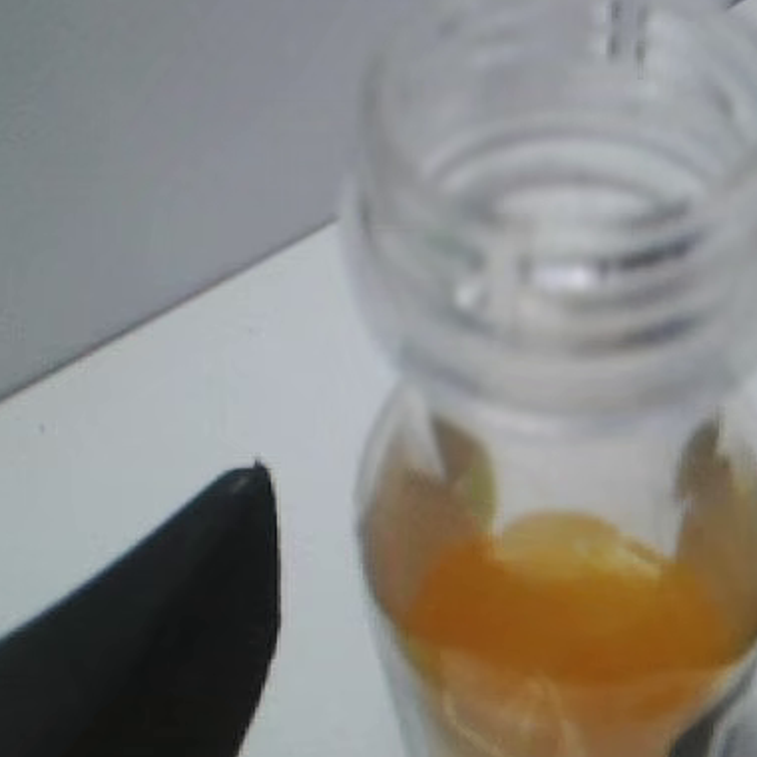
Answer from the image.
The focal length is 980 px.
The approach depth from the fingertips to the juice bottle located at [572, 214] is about 20.4 centimeters.
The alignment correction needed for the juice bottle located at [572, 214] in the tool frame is 1.9 centimeters to the right and 2.3 centimeters down.
